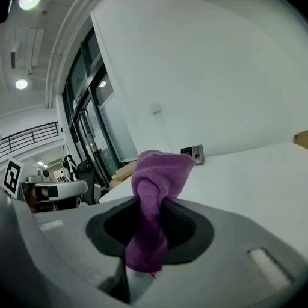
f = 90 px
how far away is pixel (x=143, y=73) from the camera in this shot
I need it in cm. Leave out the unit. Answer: 67.4
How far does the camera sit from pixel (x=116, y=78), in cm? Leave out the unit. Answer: 81.1
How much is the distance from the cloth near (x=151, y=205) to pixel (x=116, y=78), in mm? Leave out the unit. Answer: 1245
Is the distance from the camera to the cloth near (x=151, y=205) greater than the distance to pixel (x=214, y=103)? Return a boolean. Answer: false
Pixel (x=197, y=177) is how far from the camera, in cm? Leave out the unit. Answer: 43.4
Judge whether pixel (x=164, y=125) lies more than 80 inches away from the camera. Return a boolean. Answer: false
